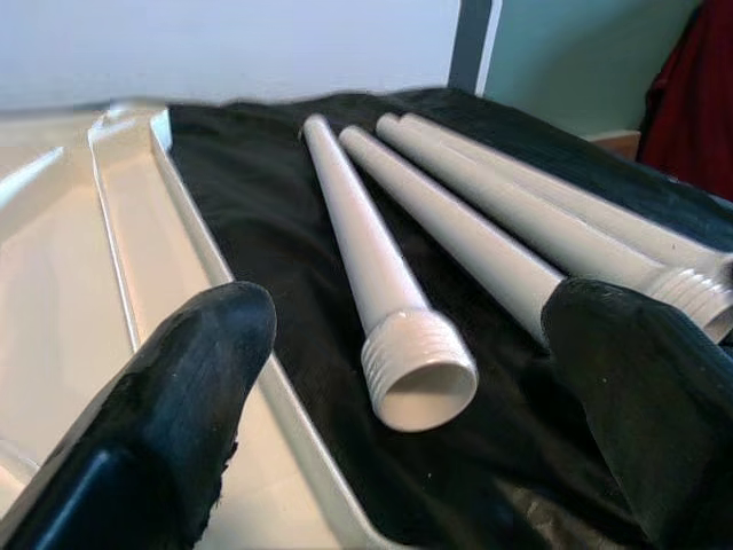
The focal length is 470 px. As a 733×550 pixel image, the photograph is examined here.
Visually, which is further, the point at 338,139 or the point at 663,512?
the point at 338,139

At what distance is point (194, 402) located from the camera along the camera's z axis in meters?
0.065

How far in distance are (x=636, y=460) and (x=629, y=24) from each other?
1.054 meters

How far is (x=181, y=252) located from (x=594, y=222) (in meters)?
0.254

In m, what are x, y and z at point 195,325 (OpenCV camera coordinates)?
(-0.027, 0.008, 0.072)

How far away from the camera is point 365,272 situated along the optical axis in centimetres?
24.4

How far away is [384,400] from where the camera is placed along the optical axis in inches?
6.91

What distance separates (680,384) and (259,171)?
1.241 feet

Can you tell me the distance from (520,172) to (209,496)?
13.17 inches

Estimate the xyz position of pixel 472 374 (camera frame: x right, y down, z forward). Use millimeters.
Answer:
(38, 38, 172)

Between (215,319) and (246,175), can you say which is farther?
(246,175)

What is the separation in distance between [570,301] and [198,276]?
8.10 inches

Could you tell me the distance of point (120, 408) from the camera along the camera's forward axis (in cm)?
6.0

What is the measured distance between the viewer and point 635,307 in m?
0.075

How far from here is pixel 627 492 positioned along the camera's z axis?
75mm

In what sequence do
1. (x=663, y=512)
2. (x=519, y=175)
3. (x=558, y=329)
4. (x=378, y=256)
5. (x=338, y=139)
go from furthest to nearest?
(x=338, y=139) → (x=519, y=175) → (x=378, y=256) → (x=558, y=329) → (x=663, y=512)

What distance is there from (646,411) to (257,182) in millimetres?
351

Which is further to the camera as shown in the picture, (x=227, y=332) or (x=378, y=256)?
(x=378, y=256)

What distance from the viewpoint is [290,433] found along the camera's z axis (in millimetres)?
177

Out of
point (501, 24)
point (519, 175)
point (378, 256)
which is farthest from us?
point (501, 24)

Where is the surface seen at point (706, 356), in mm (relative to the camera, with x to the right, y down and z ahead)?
(47, 12, 65)

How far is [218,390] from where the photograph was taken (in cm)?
7.3

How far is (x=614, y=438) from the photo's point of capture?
0.078 meters
